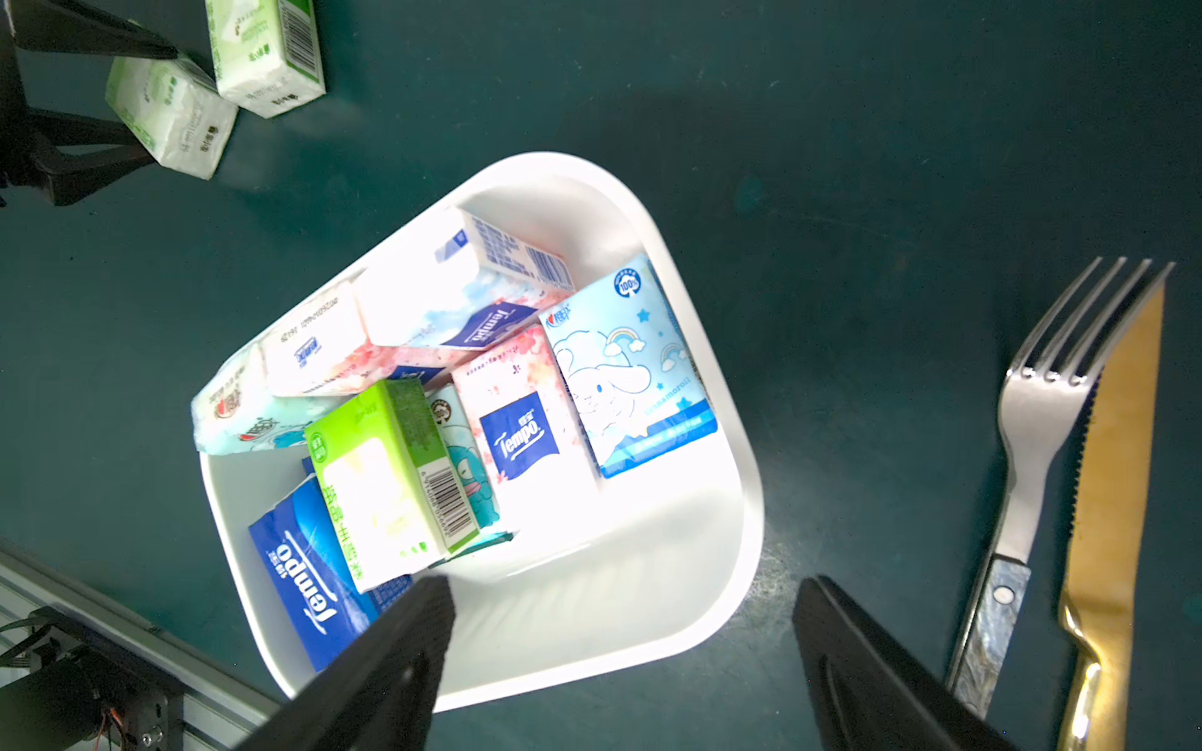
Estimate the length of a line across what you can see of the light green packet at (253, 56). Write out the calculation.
Actual size ≈ 5.7 cm
Edge pixels: (214, 62), (318, 47)
Size in pixels = √((318 − 214)² + (62 − 47)²) = 105 px
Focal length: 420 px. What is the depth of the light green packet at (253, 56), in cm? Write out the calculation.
Depth = focal length × actual size / size in pixels = 420 × 5.7 / 105 = 22.8 cm
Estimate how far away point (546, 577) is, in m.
0.219
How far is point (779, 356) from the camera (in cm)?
18.7
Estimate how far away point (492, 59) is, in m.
0.223
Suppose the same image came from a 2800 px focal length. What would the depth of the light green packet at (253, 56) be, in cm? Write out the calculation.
Depth = focal length × actual size / size in pixels = 2800 × 5.7 / 105 = 152.0 cm
